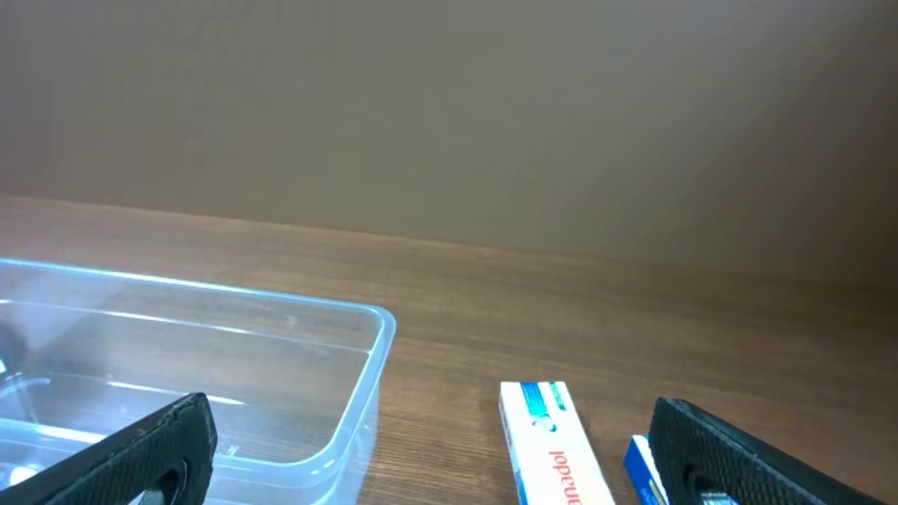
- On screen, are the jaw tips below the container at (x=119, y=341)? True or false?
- True.
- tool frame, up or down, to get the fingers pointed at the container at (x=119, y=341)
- Move down.
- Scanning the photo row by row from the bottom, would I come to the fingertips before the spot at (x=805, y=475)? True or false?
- False.
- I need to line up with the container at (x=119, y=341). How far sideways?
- Approximately 23.9 cm left.
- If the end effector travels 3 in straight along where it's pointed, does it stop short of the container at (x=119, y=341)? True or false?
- True.
